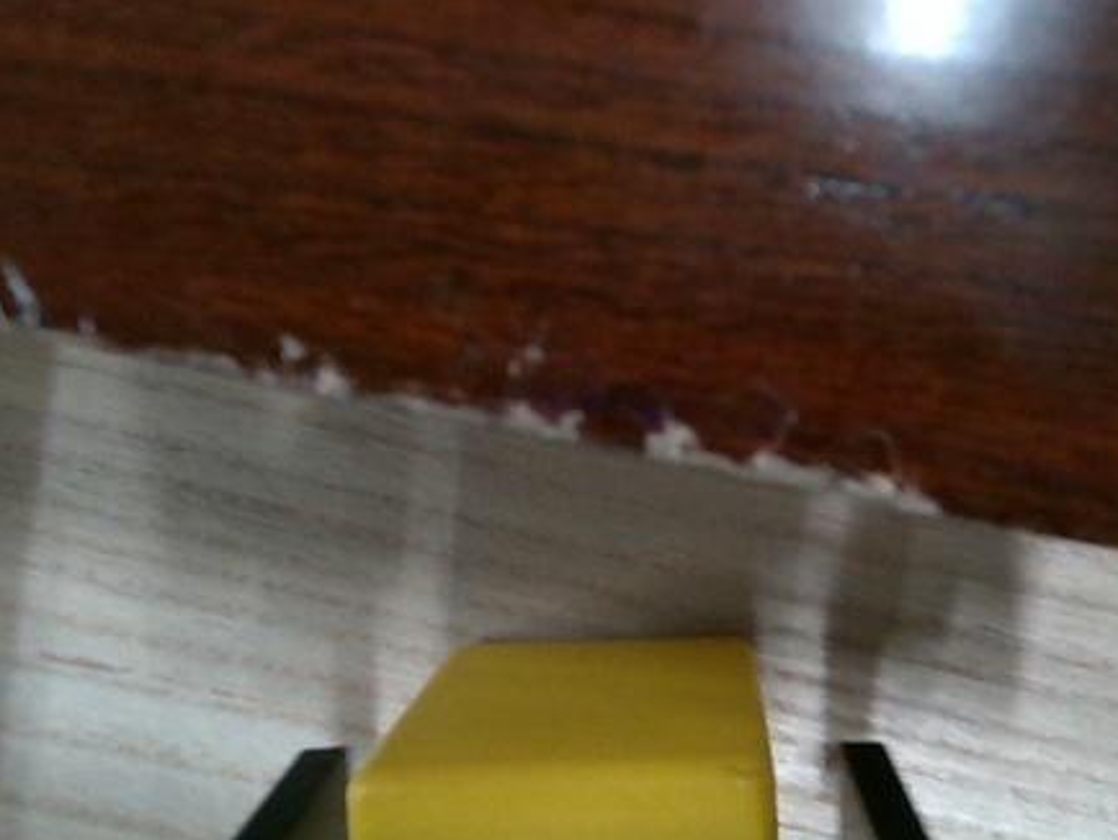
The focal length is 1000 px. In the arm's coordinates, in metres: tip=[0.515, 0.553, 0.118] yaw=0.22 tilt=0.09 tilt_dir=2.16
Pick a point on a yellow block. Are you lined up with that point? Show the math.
Yellow block: pixel (562, 823)
Where the gripper would land: (595, 776)
Gap right in the picture: about 0.002 m
Gap up in the picture: about 0.016 m (measured in the arm's xy plane; from this camera angle, the point appears below the landing spot)
Picture right, in the arm's axes = (cos(yaw), sin(yaw)) = (cos(0.22), sin(0.22)) = (0.976, 0.218)
Picture up, in the arm's axes = (-sin(yaw), cos(yaw)) = (-0.218, 0.976)
Move = gap right * picture right + gap up * picture up = 0.002 * (0.976, 0.218) + 0.016 * (-0.218, 0.976) = (-0.002, 0.016) m
Target = tip + move = (0.515, 0.553) + (-0.002, 0.016) = (0.513, 0.569) m
Length of the move = sqrt((-0.002)^2 + 0.016^2) = 0.016 m
Lined up (within 0.02 m)? 0.016 < 0.02, so yes
